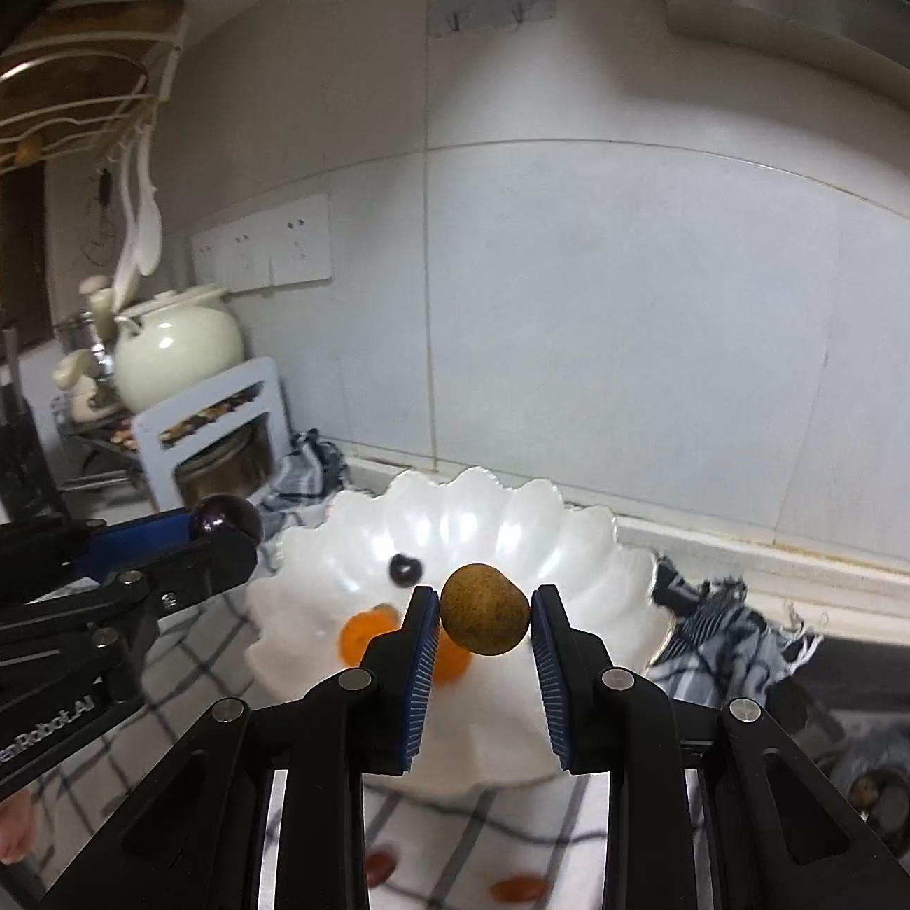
> If the brown-green round fruit at (485, 609) gets picked up only if it is not farther from the camera than the dark grape at (404, 569), does the brown-green round fruit at (485, 609) get picked up? Format: JSON
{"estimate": "yes"}
> Is the sign of range_to(the brown-green round fruit at (485, 609)) minus range_to(the dark grape at (404, 569)) negative or positive? Format: JSON
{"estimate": "negative"}
